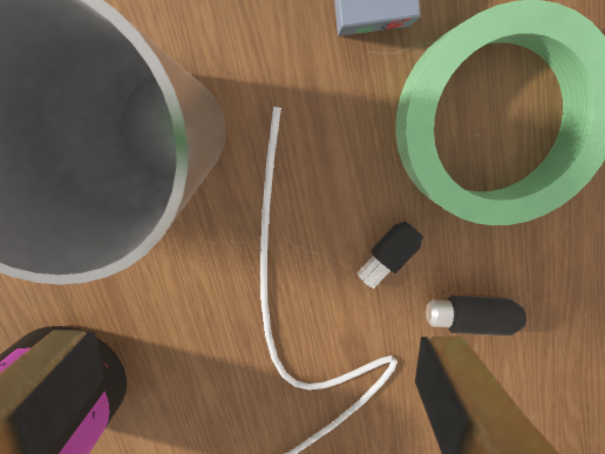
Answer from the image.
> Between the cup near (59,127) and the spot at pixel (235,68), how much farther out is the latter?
1.6 inches
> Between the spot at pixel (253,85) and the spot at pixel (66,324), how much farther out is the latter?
1.5 inches
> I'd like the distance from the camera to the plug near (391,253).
8.6 inches
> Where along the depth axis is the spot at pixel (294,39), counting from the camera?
8.0 inches
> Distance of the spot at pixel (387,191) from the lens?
8.7 inches
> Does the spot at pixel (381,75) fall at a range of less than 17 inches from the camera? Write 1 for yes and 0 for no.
1
